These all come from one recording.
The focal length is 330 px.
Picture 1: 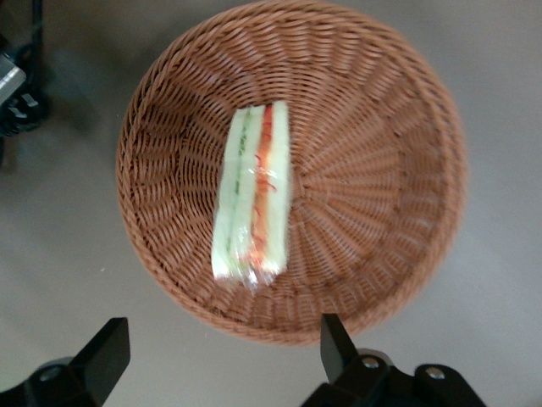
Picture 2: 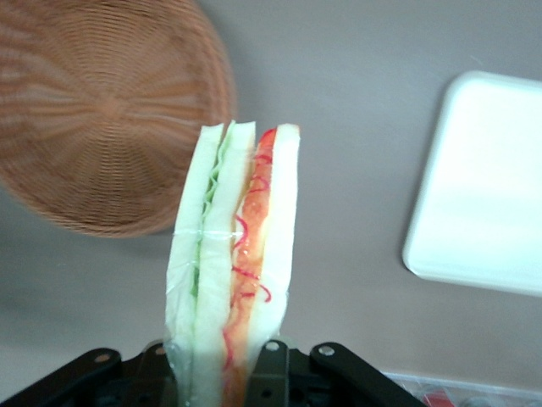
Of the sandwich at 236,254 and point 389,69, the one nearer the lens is the sandwich at 236,254.
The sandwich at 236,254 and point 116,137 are 0.342 m apart.
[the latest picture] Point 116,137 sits 0.398 m from the camera.
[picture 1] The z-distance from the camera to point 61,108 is 0.331 m.
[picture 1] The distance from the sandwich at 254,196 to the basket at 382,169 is 0.133 m.
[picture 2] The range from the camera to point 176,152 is 0.399 m.
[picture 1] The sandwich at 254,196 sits 0.250 m from the camera.
